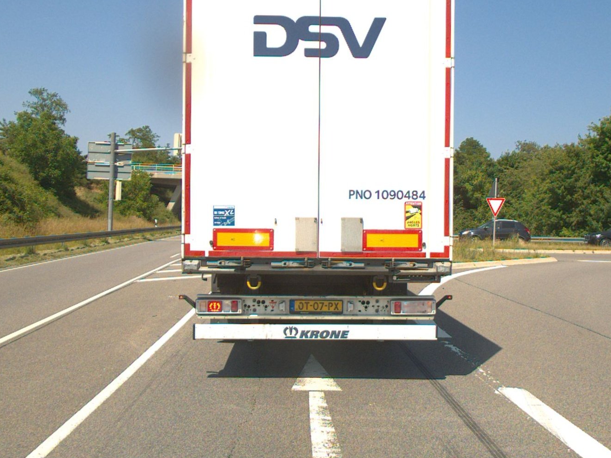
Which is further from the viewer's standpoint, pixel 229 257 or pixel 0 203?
pixel 0 203

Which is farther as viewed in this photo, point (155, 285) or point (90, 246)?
point (90, 246)

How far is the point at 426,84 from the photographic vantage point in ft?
24.2

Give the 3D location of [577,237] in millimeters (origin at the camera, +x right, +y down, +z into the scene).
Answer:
(17462, 504, 47611)

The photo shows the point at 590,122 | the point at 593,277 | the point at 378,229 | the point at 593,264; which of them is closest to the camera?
the point at 378,229

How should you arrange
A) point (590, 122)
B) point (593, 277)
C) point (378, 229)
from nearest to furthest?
point (378, 229), point (593, 277), point (590, 122)

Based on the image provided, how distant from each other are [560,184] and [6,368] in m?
52.1

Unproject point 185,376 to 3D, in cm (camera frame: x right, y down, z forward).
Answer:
(-113, 133, 708)

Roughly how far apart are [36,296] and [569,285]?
1304cm

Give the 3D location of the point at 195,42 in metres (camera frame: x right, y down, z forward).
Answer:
(-1.04, -1.68, 7.03)

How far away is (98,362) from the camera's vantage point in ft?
26.3

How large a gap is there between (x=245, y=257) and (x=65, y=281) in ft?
39.5

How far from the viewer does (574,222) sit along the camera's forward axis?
5548 cm

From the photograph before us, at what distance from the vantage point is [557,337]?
1009 cm

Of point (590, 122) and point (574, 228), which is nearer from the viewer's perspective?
point (590, 122)

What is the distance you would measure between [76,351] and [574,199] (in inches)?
2015

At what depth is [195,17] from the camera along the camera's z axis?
699 cm

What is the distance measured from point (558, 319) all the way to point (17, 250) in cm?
2390

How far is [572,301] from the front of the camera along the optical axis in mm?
15207

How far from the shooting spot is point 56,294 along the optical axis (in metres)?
15.0

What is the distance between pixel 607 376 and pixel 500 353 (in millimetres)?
1438

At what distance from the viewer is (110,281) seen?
59.3 ft

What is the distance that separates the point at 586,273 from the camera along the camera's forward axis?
24.4 m
